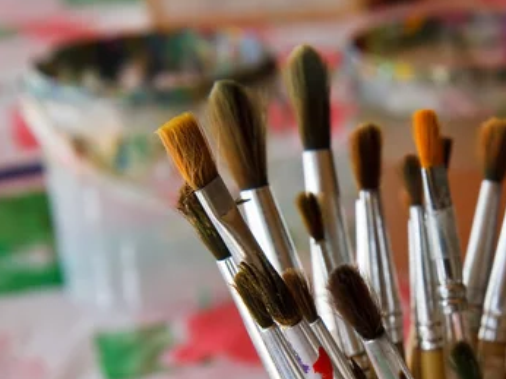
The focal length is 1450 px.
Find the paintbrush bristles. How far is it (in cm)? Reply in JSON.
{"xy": [240, 132], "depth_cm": 33.6}
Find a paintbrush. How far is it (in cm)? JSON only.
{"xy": [448, 277], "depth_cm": 34.6}
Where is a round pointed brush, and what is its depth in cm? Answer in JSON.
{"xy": [487, 215], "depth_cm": 36.8}
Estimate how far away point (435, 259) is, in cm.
34.9
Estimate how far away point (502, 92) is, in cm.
54.2
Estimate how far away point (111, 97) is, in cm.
53.7
